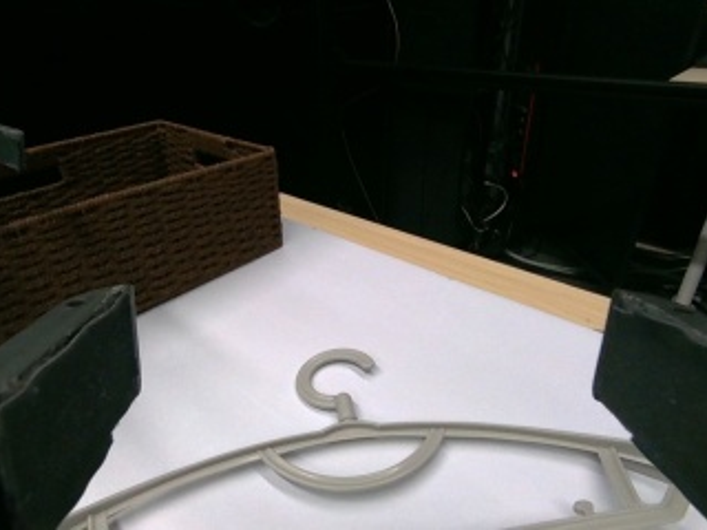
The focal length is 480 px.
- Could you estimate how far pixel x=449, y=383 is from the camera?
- Looks like 37.6 centimeters.
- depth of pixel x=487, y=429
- Pixel x=487, y=429 sits about 33.3 centimeters away.
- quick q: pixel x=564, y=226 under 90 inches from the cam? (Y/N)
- Y.
